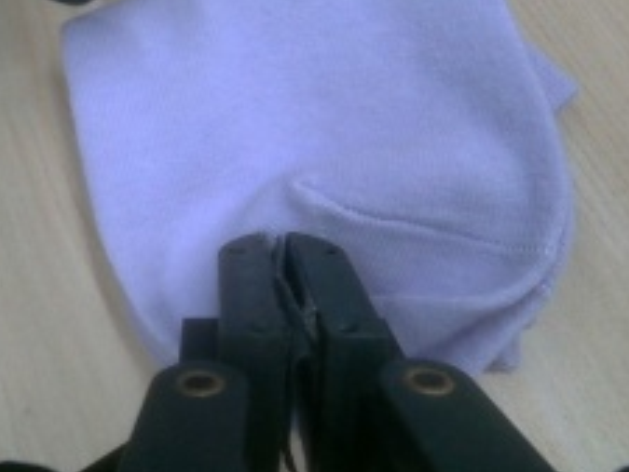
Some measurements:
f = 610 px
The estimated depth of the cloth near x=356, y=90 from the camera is 10.3 cm.
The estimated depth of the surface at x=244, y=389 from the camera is 6.3 cm.
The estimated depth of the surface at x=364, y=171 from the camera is 9.6 cm.
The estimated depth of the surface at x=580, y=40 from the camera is 15.0 cm.
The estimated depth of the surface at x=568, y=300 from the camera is 13.1 cm.
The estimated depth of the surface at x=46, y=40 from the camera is 13.6 cm.
